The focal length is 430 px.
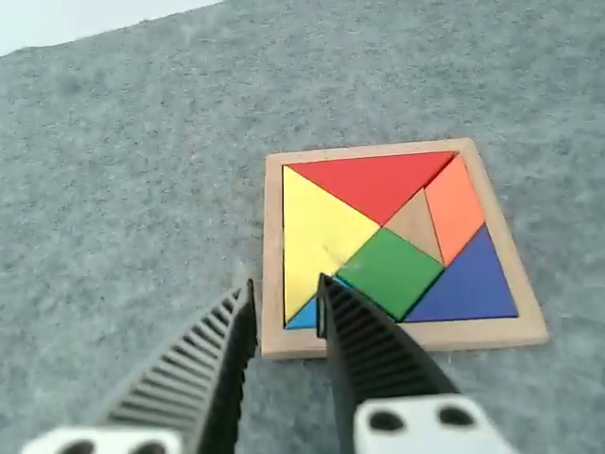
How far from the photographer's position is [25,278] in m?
0.223

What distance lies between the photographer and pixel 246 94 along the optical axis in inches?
11.95

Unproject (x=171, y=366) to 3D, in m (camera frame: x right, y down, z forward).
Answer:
(-0.027, 0.029, 0.090)

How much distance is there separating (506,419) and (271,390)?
0.094 m

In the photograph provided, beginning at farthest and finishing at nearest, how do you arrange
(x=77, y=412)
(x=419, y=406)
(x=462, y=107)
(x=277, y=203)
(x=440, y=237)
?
(x=462, y=107)
(x=277, y=203)
(x=440, y=237)
(x=77, y=412)
(x=419, y=406)

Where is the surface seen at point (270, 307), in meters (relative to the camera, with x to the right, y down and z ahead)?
(-0.014, 0.037, 0.194)

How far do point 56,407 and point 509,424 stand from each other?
18.7 cm

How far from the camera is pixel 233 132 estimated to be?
0.279m

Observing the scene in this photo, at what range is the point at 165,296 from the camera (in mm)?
211

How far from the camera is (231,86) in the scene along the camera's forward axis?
31.0cm

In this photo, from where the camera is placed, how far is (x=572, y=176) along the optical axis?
23.9cm

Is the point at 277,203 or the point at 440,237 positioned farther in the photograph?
the point at 277,203

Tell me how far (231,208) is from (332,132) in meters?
0.084

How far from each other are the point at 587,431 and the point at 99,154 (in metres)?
0.295

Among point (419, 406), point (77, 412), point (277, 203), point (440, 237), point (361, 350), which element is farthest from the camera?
point (277, 203)

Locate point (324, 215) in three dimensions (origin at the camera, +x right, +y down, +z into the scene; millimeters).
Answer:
(12, -6, 223)

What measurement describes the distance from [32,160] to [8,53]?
0.157 metres

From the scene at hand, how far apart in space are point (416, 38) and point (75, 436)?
13.37 inches

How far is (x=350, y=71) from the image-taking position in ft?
1.019

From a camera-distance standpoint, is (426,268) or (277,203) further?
(277,203)

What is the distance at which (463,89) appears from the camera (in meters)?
0.290

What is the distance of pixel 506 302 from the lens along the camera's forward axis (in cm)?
18.8

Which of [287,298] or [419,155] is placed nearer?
[287,298]
